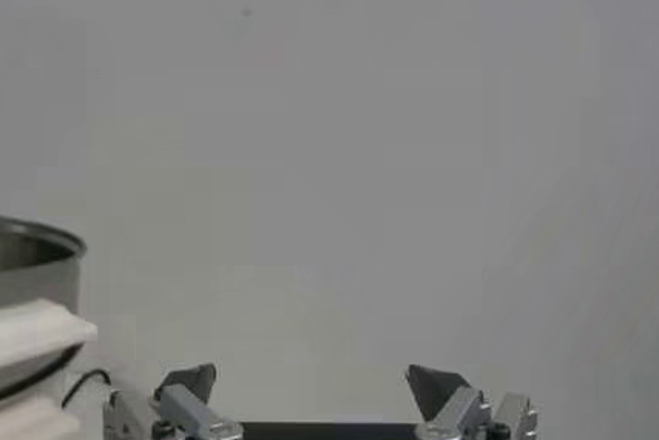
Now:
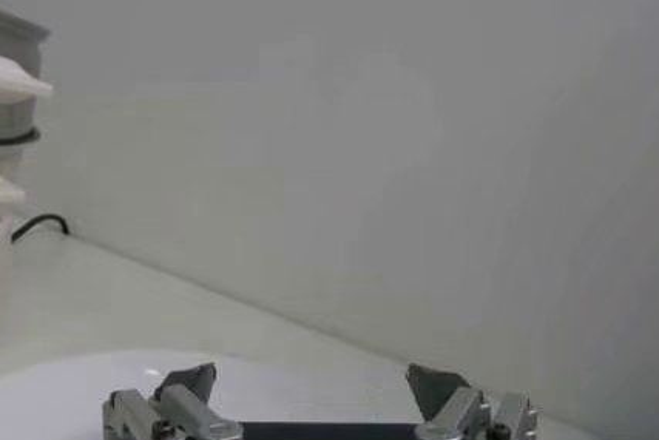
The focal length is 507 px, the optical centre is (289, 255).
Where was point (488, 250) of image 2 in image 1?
[524, 363]
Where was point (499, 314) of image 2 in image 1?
[547, 424]
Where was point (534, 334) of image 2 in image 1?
out of view
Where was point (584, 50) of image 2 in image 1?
[581, 165]
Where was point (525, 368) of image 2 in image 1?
out of view
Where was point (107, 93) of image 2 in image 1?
[134, 249]
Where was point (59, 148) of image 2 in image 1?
[94, 304]
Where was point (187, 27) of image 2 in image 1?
[201, 181]
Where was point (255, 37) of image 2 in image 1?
[266, 185]
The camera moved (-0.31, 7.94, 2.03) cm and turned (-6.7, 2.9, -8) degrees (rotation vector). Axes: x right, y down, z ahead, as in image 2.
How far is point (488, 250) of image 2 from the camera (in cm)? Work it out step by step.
In image 1: (524, 363)
Lens distortion: small
Corrected for the turn = (524, 363) rotated by (6.7, -2.9, 8) degrees = (477, 329)
Parallax in y = 329 − 250 = 79 px
Pixels from centre = 329 − 255 = 74 px
Depth = (focal length × move down − pixels from centre × move ahead) / parallax = (507 × 7.94 − 74 × 2.03) / 79 = (4025.58 − 150.22) / 79 = 3875.36 / 79 = 49.1 cm
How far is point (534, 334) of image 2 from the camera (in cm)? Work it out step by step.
In image 1: out of view, so can't triangulate
Depth ≈ 49.2 cm
